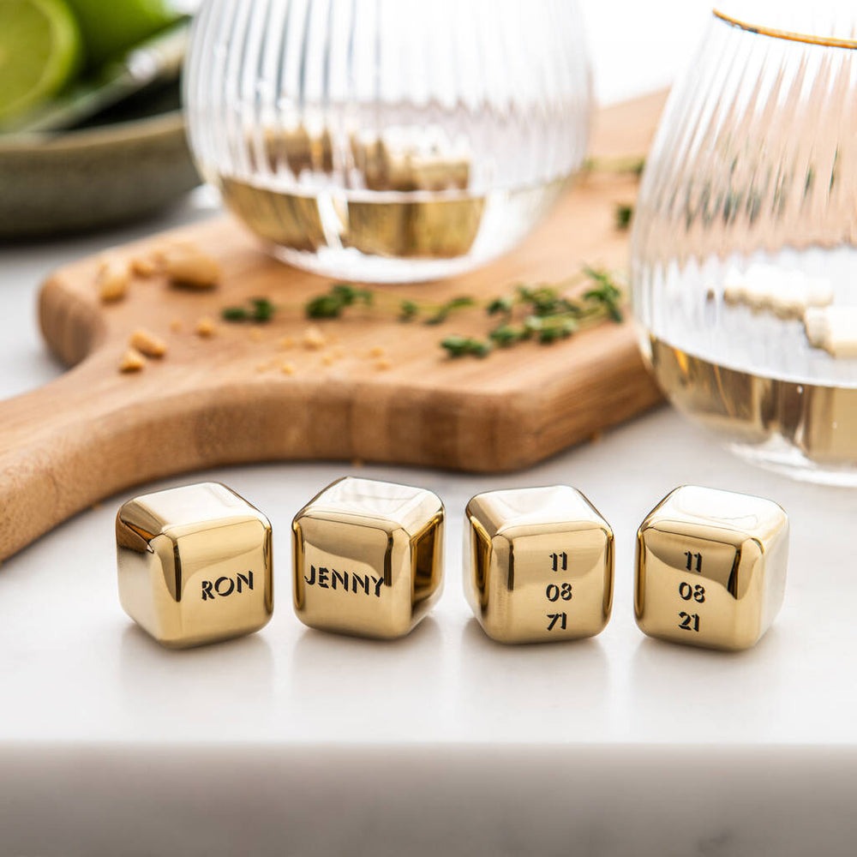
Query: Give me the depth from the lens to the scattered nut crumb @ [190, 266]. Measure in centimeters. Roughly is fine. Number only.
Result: 49
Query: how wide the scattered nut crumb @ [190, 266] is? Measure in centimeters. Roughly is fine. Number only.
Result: 1
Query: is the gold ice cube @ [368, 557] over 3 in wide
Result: no
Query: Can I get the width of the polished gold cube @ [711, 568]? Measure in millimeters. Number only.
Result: 30
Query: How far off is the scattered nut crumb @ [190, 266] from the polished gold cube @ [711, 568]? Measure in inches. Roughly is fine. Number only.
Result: 8
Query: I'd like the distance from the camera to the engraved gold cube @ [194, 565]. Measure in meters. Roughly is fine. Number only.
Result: 0.36
